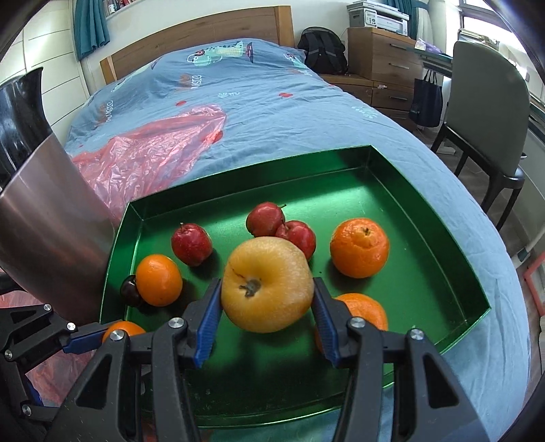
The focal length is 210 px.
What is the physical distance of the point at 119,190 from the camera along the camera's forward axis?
257 mm

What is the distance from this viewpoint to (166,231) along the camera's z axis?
8.22 inches

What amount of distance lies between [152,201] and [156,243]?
0.166ft

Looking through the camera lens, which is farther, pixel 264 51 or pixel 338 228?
pixel 264 51

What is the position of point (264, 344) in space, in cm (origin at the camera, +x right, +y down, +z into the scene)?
(-0.1, 8.0, 12.8)

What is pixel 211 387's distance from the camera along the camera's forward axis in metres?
0.110

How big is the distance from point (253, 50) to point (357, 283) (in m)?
1.238

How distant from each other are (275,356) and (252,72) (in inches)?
43.71

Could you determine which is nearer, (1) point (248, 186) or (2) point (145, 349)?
(2) point (145, 349)

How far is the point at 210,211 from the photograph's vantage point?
0.711 ft

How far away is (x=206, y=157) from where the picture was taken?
285 mm

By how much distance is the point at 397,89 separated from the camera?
1041 mm

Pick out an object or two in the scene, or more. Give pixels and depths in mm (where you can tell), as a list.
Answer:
- blue bedspread [238, 99]: 513 mm
- chair [487, 119]
- yellow apple [267, 284]: 96 mm
- tall steel kettle [51, 221]

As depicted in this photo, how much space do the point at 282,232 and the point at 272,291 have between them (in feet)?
0.213

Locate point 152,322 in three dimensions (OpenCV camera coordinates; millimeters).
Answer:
(-95, 79, 145)

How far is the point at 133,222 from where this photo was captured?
0.207 metres

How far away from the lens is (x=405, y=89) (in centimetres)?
102.7

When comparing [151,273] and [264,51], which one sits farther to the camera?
[264,51]
